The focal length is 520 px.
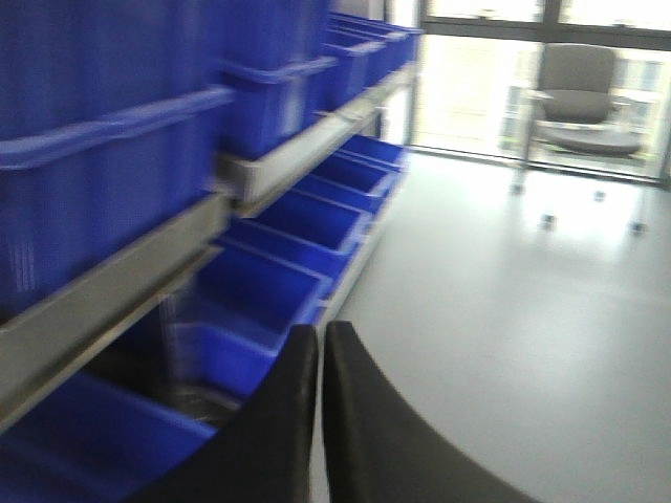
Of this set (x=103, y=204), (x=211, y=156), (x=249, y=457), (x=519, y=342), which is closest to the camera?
(x=249, y=457)

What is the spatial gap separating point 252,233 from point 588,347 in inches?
47.20

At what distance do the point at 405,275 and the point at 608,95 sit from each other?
5.907 ft

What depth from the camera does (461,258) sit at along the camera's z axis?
2.369m

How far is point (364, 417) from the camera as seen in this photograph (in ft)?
0.255

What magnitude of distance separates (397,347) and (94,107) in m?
1.411

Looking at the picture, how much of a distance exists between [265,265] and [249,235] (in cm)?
17.6

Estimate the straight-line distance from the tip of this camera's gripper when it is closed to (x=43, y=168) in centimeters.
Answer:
40.5

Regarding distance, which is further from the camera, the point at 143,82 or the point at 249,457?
the point at 143,82

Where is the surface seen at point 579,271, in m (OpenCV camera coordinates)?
(1.113, 0.185, 2.283)

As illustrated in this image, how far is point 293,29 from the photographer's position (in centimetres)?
87.9

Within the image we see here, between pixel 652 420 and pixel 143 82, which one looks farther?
pixel 652 420

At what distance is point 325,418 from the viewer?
0.105m

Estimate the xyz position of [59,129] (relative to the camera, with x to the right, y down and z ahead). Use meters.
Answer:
(-0.231, -0.088, 0.456)

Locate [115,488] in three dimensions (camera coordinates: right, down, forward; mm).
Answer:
(-340, 425, 856)

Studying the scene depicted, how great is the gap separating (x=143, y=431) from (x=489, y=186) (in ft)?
9.663

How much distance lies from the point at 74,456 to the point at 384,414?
0.980 metres

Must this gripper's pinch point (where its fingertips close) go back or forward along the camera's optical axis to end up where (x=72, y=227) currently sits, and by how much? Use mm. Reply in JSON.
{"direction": "forward", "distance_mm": 371}

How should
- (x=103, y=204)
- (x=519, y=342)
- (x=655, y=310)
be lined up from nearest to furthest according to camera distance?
(x=103, y=204), (x=519, y=342), (x=655, y=310)

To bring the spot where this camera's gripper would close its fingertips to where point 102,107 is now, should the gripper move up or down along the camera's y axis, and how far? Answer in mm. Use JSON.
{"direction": "up", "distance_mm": 148}

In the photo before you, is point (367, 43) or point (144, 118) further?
point (367, 43)

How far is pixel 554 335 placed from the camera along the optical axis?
1.826 metres

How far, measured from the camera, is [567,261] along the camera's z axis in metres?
2.384

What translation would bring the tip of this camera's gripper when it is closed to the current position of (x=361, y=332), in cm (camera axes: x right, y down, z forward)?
(12.8, 32.8, 167.9)

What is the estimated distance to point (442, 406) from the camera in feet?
4.853

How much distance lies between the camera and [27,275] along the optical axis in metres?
0.451

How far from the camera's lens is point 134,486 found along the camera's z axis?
83.9 cm
